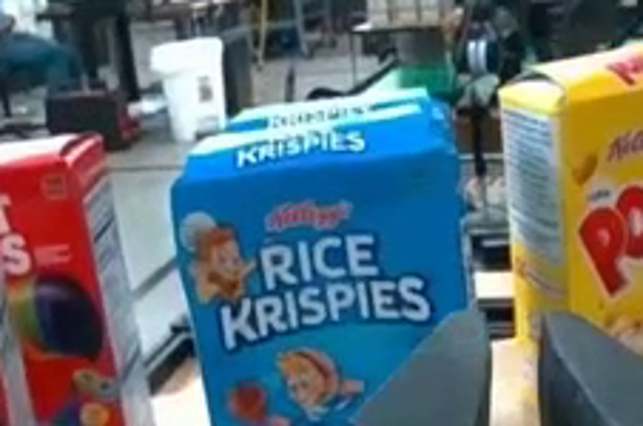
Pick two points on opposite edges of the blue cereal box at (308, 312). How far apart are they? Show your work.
Actual size ≈ 7.2 cm
Edge pixels: (193, 329), (467, 291)
Size in pixels = √((467 − 193)² + (329 − 291)²) = 277 px
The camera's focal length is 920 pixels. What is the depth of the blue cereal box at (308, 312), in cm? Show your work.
Distance from the camera = focal length × actual size / size in pixels = 920 × 7.2 / 277 = 23.9 cm
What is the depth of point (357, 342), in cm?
24.4
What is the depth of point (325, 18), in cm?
487.1
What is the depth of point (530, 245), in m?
0.318
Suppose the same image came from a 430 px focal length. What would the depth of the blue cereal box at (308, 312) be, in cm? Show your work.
Distance from the camera = focal length × actual size / size in pixels = 430 × 7.2 / 277 = 11.2 cm
